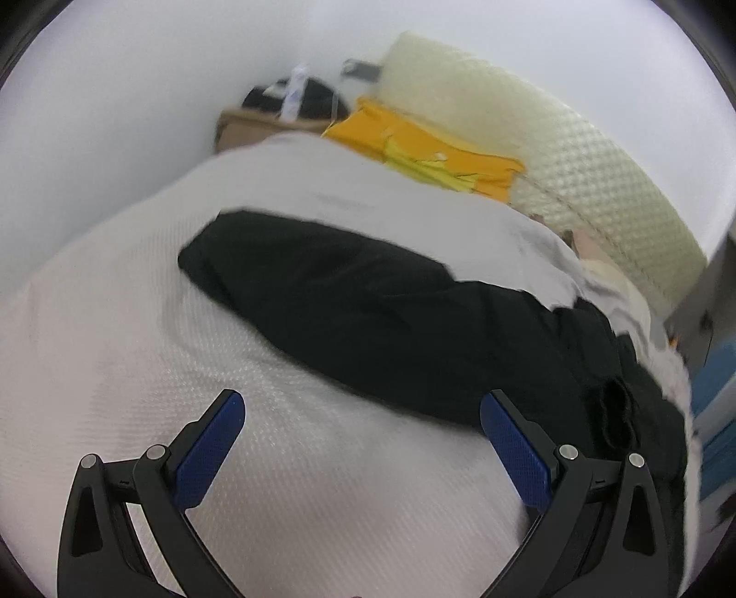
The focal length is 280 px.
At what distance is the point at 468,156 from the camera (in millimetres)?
795

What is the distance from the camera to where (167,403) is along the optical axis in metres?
0.18

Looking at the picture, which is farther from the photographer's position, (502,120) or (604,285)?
(502,120)

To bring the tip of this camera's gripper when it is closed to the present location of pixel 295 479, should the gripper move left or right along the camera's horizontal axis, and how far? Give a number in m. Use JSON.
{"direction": "left", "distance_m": 0.048}

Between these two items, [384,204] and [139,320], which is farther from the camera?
[384,204]

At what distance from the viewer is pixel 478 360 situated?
0.25 metres

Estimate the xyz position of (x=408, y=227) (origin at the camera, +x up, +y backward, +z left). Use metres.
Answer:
(0.135, -0.451, -0.078)

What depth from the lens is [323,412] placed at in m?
0.23

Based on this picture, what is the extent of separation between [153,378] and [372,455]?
19.7 centimetres

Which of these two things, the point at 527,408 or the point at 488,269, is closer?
the point at 527,408

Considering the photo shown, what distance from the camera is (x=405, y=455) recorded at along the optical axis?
0.21 metres

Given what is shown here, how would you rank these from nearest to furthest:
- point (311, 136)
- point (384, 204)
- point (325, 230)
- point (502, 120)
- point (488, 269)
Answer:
point (325, 230) → point (488, 269) → point (384, 204) → point (311, 136) → point (502, 120)

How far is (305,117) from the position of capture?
86.2cm

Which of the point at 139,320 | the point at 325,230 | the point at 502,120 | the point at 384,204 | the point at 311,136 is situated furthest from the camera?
the point at 502,120

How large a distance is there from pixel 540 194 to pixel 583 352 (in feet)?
2.68

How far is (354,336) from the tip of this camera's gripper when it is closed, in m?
0.12

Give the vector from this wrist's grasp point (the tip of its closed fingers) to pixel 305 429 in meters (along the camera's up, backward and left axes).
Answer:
(-0.060, -0.080, 0.044)

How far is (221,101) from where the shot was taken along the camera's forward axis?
2.482 feet

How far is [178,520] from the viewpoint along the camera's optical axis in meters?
0.04

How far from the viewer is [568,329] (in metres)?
0.34

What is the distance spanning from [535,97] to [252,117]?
102.0cm

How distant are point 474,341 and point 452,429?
86 millimetres

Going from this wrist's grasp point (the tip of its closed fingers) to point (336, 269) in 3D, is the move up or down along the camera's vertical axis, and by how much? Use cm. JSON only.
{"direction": "up", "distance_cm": 7.4}

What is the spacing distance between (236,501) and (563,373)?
1.130 feet

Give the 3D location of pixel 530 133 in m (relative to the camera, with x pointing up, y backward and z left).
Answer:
(0.644, -0.758, -0.620)

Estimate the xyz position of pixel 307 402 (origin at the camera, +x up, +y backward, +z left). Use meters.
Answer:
(-0.077, -0.228, 0.044)

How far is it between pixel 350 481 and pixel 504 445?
14.5 centimetres
